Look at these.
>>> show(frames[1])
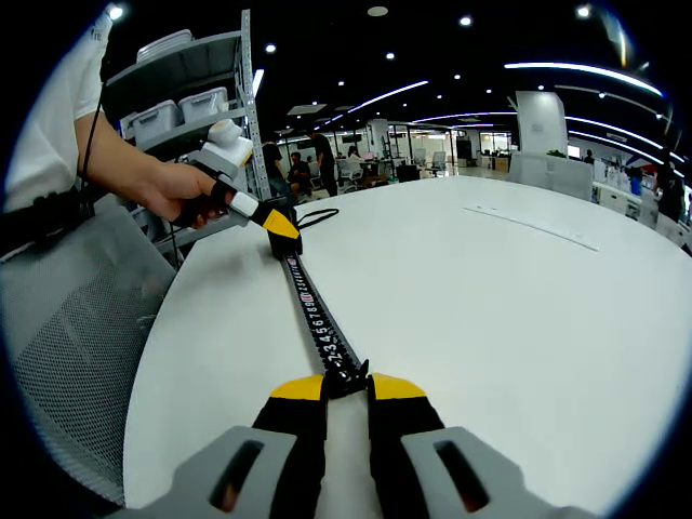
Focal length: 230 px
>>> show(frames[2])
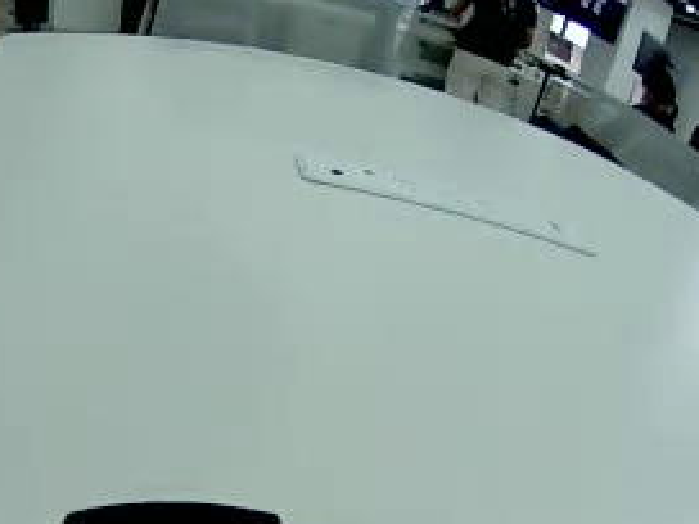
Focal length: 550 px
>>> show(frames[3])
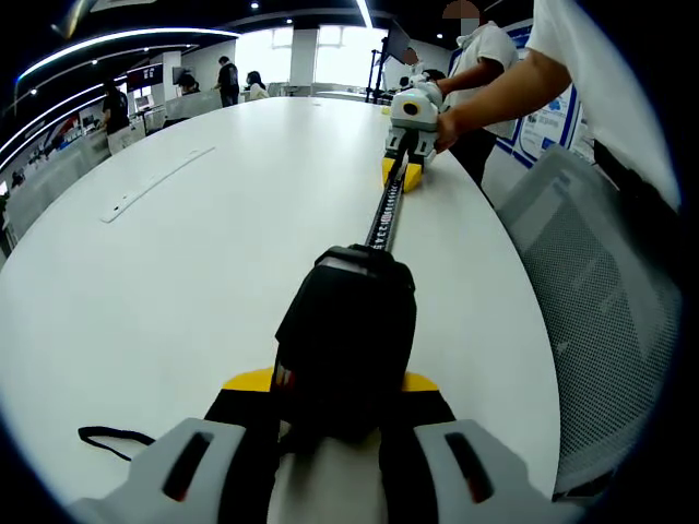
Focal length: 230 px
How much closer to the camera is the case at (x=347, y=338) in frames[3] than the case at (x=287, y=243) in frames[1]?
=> 22.3 cm
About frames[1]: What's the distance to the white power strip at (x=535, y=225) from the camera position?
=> 30.7 cm
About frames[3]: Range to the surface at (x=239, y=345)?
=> 13.8 cm
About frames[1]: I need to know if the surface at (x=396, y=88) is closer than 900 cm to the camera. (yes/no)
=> yes
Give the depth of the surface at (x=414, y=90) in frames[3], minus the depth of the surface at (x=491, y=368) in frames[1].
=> 15.9 cm
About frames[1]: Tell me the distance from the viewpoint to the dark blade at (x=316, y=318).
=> 17.1 cm
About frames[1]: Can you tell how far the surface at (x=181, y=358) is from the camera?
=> 15.3 cm
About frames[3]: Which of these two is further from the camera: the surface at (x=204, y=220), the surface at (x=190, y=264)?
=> the surface at (x=204, y=220)
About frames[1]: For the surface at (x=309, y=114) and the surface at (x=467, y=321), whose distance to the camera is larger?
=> the surface at (x=309, y=114)
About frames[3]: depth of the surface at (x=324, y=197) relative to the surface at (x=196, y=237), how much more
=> 7.6 cm
